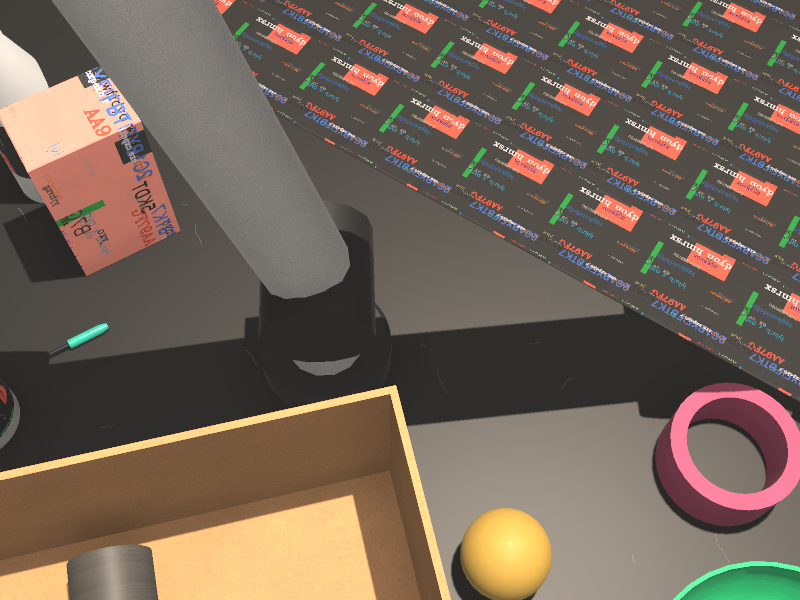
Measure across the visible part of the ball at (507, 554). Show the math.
Real size ≈ 6.5 cm
Edges: (460, 554), (551, 554)
Size in the image = 551 − 460 = 91 px
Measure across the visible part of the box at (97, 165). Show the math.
Real size ≈ 8.8 cm
Edges: (41, 194), (147, 141)
Size in the image = √((147 − 41)² + (194 − 141)²) = 119 px
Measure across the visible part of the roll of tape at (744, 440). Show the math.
Real size ≈ 10.9 cm
Edges: (673, 499), (783, 408)
Size in the image = √((783 − 673)² + (499 − 408)²) = 143 px
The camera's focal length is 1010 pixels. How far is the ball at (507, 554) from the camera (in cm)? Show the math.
Distance = focal length × real size / size in the image = 1010 × 6.5 / 91 = 72.1 cm
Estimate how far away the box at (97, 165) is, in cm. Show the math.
Distance = focal length × real size / size in the image = 1010 × 8.8 / 119 = 74.7 cm
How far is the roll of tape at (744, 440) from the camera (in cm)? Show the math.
Distance = focal length × real size / size in the image = 1010 × 10.9 / 143 = 77.0 cm
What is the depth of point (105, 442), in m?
0.808
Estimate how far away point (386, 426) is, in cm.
70.2
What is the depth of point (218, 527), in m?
0.776
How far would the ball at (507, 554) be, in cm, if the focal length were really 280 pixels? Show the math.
Distance = focal length × real size / size in the image = 280 × 6.5 / 91 = 20.0 cm
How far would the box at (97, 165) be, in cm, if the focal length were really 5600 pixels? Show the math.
Distance = focal length × real size / size in the image = 5600 × 8.8 / 119 = 414.1 cm
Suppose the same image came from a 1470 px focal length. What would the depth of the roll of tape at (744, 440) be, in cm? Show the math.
Distance = focal length × real size / size in the image = 1470 × 10.9 / 143 = 112.0 cm
